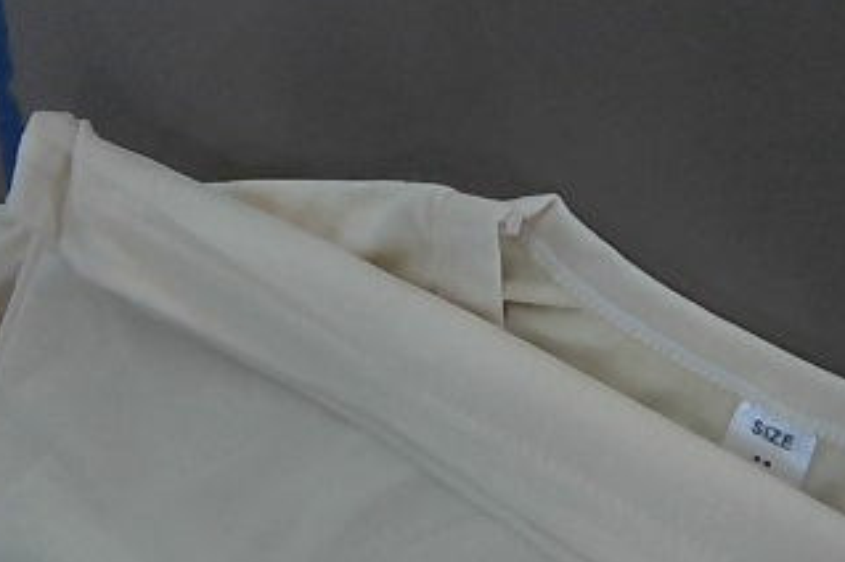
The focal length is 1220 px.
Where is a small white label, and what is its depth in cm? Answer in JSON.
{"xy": [777, 444], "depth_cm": 29.2}
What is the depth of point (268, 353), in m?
0.331
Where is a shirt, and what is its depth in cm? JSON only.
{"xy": [311, 475], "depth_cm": 33.5}
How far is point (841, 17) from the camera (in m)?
0.285
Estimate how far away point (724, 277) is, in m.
0.296
